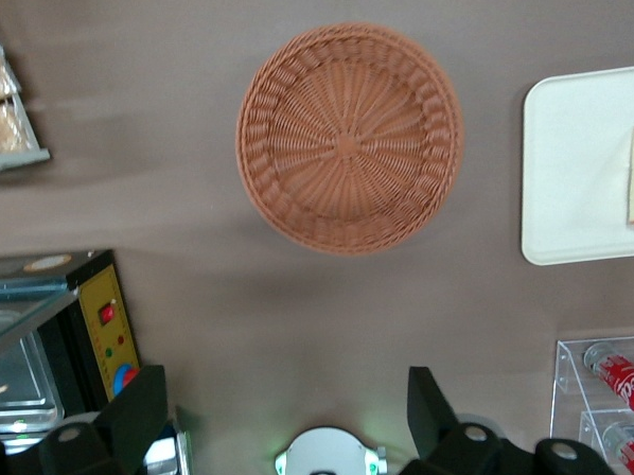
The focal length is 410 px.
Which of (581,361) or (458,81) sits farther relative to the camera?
(581,361)

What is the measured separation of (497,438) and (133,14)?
2.072ft

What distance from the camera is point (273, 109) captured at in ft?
1.828

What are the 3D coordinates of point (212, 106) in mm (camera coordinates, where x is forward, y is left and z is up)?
(575, 146, 182)

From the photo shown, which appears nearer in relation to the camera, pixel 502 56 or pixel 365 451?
pixel 502 56

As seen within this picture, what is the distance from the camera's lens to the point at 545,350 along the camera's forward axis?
0.661 metres

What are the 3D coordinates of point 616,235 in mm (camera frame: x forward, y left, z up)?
(600, -443, 2)

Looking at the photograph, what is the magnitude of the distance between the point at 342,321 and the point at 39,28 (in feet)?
1.959

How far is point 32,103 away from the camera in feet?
1.918

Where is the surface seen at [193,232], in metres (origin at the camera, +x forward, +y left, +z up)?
(0.630, 0.189, 0.007)

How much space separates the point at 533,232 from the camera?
60.5 cm

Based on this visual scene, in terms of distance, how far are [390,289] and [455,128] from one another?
0.853ft

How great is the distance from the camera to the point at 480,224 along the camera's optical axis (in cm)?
60.6

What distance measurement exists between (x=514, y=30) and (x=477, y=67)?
0.204 ft

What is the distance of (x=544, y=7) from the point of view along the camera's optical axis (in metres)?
0.521

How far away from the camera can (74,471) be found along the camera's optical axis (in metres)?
0.090

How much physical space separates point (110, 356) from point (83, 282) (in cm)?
12.4

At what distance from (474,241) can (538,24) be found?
0.297m

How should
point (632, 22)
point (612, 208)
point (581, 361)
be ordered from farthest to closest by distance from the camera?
point (581, 361) > point (612, 208) > point (632, 22)

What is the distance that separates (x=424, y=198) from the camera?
561 mm

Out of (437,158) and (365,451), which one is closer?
(437,158)

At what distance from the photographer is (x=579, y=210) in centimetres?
59.3

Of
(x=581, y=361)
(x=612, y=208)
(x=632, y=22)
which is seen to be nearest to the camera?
(x=632, y=22)
